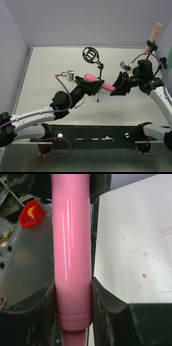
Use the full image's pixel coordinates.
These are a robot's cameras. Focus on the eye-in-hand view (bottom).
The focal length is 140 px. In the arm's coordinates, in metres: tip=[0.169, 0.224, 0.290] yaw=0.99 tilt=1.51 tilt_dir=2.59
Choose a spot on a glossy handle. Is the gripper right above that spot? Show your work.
Glossy handle: pixel (73, 245)
Where the gripper would land: (75, 279)
Error right in the picture ≈ 0.020 m
Error up in the picture ≈ 0.005 m
Picture right, in the arm's axes = (cos(yaw), sin(yaw)) = (cos(0.99), sin(0.99)) = (0.549, 0.836)
Picture up, in the arm's axes = (-sin(yaw), cos(yaw)) = (-0.836, 0.549)
Move = error right × picture right + error up × picture up = 0.020 × (0.549, 0.836) + 0.005 × (-0.836, 0.549) = (0.007, 0.019) m
Goal = tip + move = (0.169, 0.224) + (0.007, 0.019) = (0.176, 0.243) m
Distance to move = √(0.007² + 0.019²) = 0.02025 m
Lined up (within 0.02 m)? 0.02025 ≥ 0.02, so no
